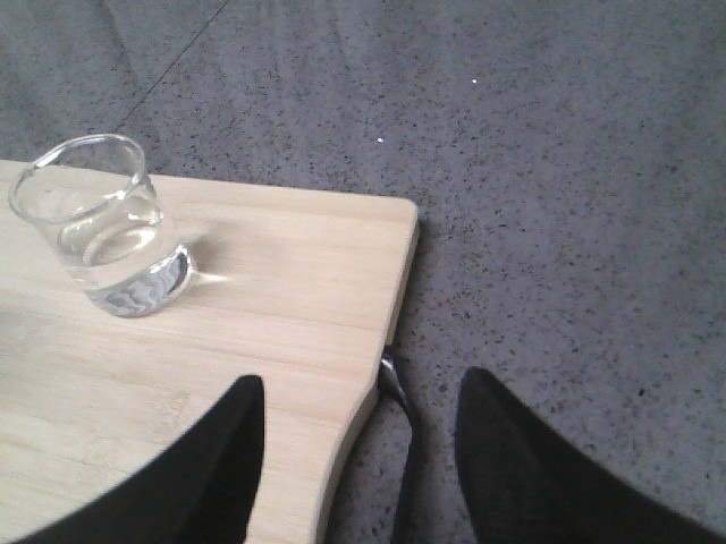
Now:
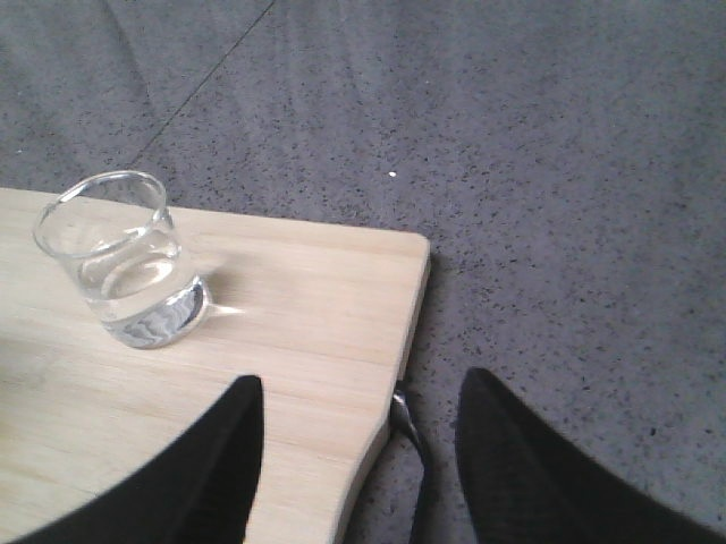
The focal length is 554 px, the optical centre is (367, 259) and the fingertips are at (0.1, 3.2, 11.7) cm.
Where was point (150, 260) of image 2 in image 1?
[133, 228]
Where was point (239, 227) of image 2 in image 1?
[224, 195]
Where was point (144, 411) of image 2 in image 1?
[129, 380]
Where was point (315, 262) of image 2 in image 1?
[302, 229]
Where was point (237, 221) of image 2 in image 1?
[222, 189]
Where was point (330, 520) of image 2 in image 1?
[319, 484]
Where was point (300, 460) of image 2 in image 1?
[288, 425]
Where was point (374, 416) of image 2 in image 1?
[363, 380]
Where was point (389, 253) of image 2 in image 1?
[377, 219]
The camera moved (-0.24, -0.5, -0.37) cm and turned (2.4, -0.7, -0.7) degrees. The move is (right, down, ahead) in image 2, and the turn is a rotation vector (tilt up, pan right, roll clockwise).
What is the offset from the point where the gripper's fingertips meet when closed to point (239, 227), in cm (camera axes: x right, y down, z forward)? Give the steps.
Same point in image 1: (224, 195)
Lens distortion: small
Corrected for the turn = (224, 195) rotated by (-2.4, 0.7, 0.7) degrees = (232, 217)
Disparity in y = 217 − 227 = -10 px
Pixels from centre = 217 − 259 = -42 px
Depth = (focal length × move down − pixels from centre × move ahead) ÷ disparity = (554 × (-0.5) − (-42) × (-0.37)) ÷ (-10) = (-277 − 15.54) ÷ (-10) = -292.54 ÷ (-10) = 29.3 cm
Right of the camera = (x − centre x) × depth ÷ focal length = (239 − 367) × 29.3 ÷ 554 = -6.8 cm
Down from the camera = (y − centre y) × depth ÷ focal length = (227 − 259) × 29.3 ÷ 554 = -1.7 cm
Offset = (right, down, depth) − fingertips = (-6.8, -1.7, 29.3) − (0.1, 3.2, 11.7) = (-6.9, -4.9, 17.6) cm
Between the fingers? no
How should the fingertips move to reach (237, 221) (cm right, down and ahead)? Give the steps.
Same point in image 1: (222, 189)
Lens distortion: small
Corrected for the turn = (222, 189) rotated by (-2.4, 0.7, 0.7) degrees = (231, 211)
Disparity in y = 211 − 221 = -10 px
Pixels from centre = 211 − 259 = -48 px
Depth = (focal length × move down − pixels from centre × move ahead) ÷ disparity = (554 × (-0.5) − (-48) × (-0.37)) ÷ (-10) = (-277 − 17.76) ÷ (-10) = -294.76 ÷ (-10) = 29.5 cm
Right of the camera = (x − centre x) × depth ÷ focal length = (237 − 367) × 29.5 ÷ 554 = -6.9 cm
Down from the camera = (y − centre y) × depth ÷ focal length = (221 − 259) × 29.5 ÷ 554 = -2.0 cm
Offset = (right, down, depth) − fingertips = (-6.9, -2.0, 29.5) − (0.1, 3.2, 11.7) = (-7.0, -5.2, 17.8) cm
Between the fingers? no
